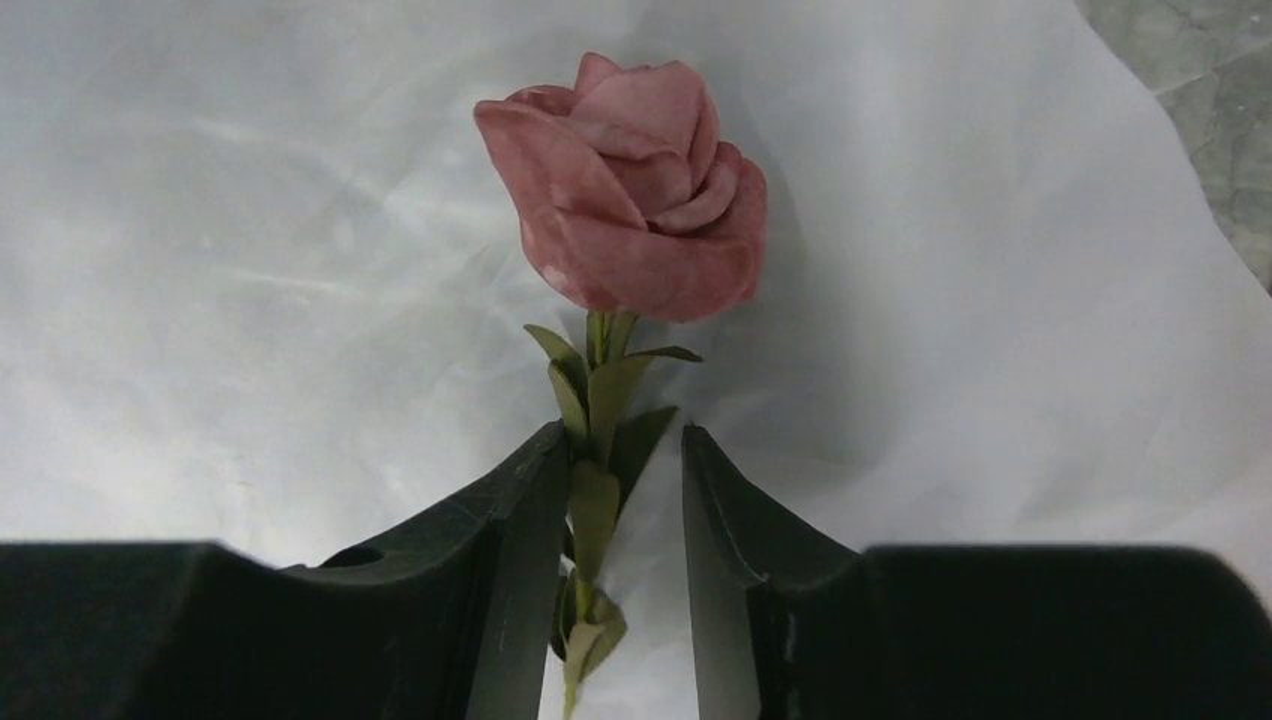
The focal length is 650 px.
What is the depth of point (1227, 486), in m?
0.147
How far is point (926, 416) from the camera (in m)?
0.145
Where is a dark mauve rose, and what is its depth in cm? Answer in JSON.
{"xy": [630, 186], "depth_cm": 10.2}
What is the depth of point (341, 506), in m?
0.162
